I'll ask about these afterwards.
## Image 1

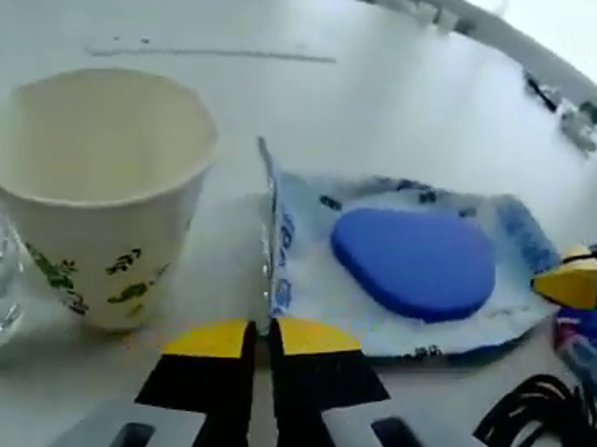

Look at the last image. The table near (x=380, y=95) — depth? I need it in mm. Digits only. 362
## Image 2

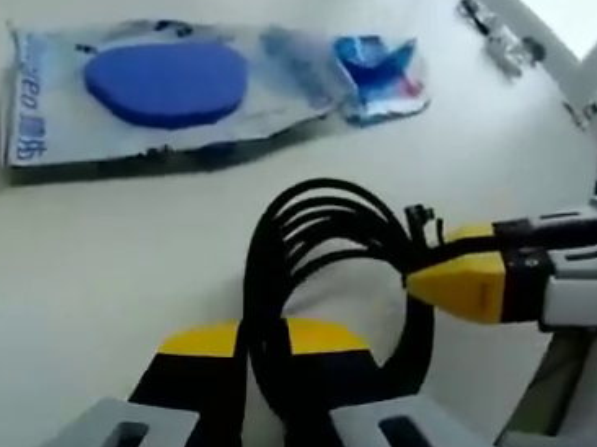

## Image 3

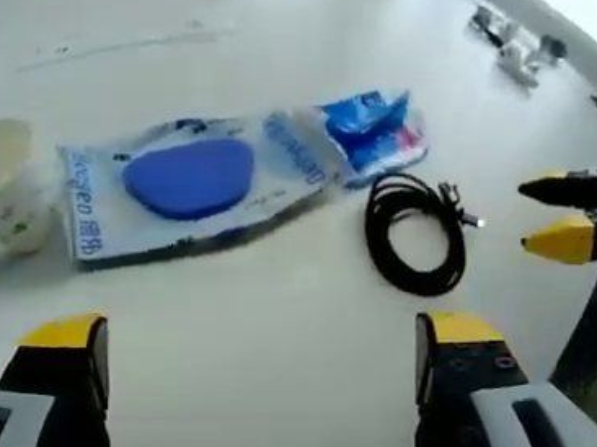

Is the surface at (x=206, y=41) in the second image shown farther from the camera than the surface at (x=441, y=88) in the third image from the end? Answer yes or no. No
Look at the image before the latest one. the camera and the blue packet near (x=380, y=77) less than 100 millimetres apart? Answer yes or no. No
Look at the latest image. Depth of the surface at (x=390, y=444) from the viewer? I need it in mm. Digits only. 194
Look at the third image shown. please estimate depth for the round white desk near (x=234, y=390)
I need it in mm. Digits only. 194
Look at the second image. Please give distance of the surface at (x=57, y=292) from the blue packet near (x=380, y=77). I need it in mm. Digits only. 302
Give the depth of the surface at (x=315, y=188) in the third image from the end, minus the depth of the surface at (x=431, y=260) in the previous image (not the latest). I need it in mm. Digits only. 32
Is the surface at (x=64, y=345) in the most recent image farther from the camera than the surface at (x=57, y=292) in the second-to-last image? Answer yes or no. No
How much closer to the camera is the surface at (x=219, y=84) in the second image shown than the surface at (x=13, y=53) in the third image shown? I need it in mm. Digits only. 111
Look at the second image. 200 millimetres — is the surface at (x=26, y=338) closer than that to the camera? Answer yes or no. Yes
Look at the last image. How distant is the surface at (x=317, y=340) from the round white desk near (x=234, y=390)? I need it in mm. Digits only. 65
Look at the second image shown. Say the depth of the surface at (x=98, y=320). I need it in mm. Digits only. 125
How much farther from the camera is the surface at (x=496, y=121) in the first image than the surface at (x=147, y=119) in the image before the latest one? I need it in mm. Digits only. 283
